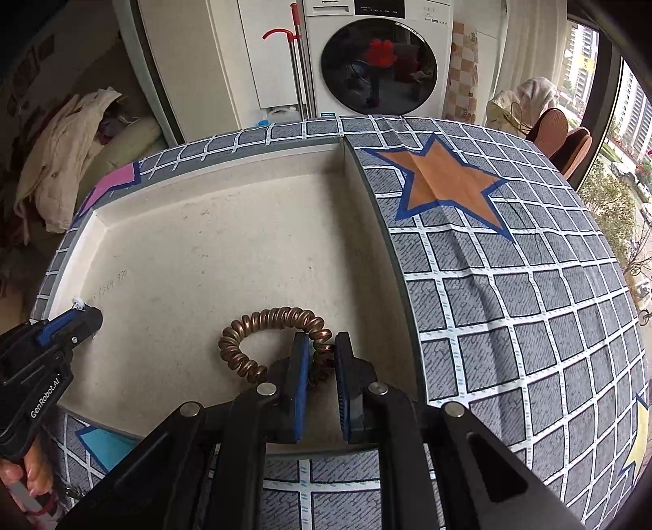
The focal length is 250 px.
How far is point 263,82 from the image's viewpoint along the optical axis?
2.826ft

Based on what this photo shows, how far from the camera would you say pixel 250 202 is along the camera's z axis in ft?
0.646

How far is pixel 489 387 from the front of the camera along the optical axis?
0.354 feet

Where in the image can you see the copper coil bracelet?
(260,326)

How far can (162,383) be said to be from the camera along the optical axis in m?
0.123

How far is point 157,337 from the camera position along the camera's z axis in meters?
0.139

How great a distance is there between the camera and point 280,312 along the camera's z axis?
0.431 ft

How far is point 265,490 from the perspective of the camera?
0.092 meters

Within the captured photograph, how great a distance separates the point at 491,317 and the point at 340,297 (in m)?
0.097

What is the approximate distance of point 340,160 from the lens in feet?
0.648

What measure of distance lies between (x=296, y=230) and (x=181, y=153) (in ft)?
0.789

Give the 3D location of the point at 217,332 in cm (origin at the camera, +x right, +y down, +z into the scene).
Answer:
(-6.1, 3.2, 13.9)

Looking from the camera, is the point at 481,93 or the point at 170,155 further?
the point at 481,93

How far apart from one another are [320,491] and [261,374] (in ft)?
0.227

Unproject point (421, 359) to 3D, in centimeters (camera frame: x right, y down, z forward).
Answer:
(4.0, 3.2, 9.0)

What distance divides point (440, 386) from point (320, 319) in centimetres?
7.4

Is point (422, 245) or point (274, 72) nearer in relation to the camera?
point (422, 245)
